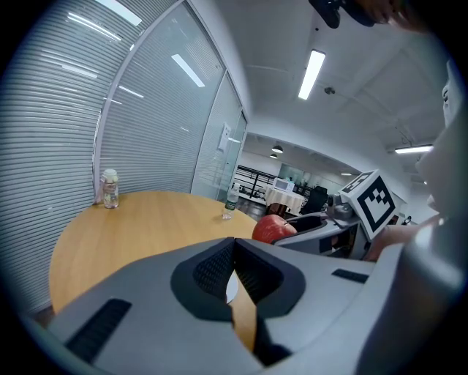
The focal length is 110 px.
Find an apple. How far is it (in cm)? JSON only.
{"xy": [274, 229], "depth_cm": 15.4}
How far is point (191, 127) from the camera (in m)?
1.054
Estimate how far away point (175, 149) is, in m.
0.975
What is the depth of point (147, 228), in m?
0.369
